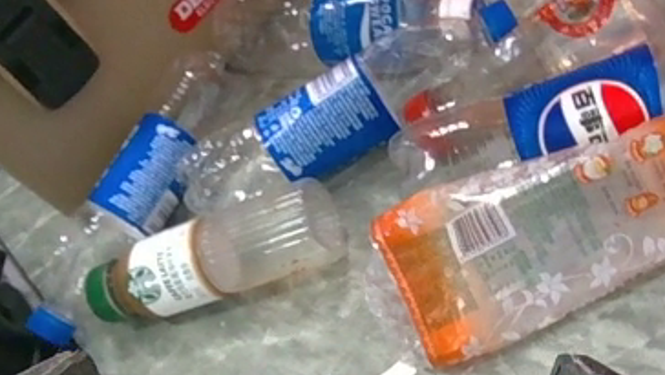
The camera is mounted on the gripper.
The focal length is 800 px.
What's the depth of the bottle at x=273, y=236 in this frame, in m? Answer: 0.457 metres.
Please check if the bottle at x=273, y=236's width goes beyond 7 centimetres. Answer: No.
